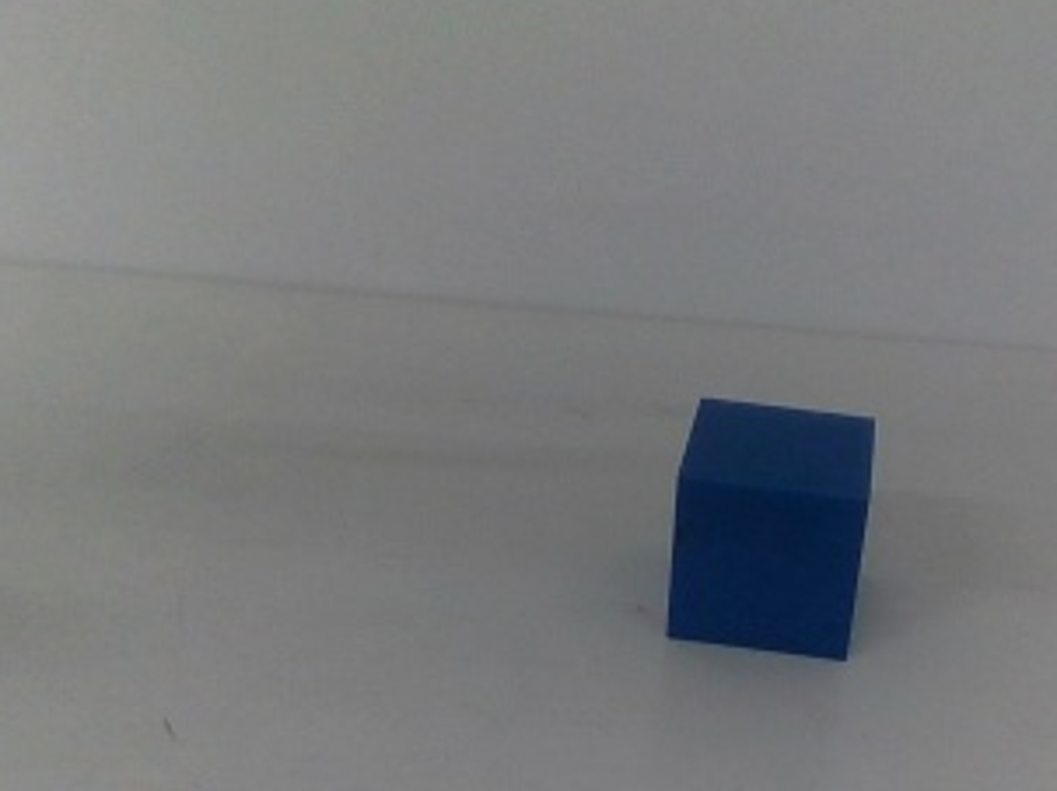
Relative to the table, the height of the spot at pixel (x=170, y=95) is 7.2 centimeters.
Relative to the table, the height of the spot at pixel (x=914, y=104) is 9.2 centimeters.
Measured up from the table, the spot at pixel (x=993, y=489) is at 0.0 centimeters.
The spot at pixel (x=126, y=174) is 4.0 centimeters above the table.
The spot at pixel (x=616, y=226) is 3.6 centimeters above the table.
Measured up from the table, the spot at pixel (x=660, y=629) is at 0.0 centimeters.
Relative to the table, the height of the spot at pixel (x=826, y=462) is 4.9 centimeters.
